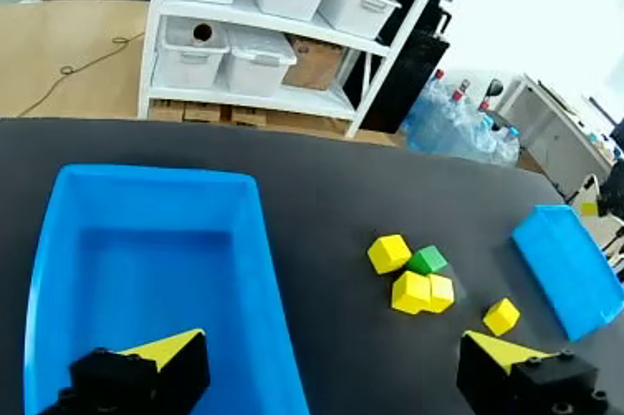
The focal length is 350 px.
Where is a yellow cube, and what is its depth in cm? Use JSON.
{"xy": [388, 252], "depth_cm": 36.4}
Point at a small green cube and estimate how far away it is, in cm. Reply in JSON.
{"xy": [427, 260], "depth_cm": 37.8}
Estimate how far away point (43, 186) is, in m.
0.265
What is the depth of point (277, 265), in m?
0.331
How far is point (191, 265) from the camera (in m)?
0.288
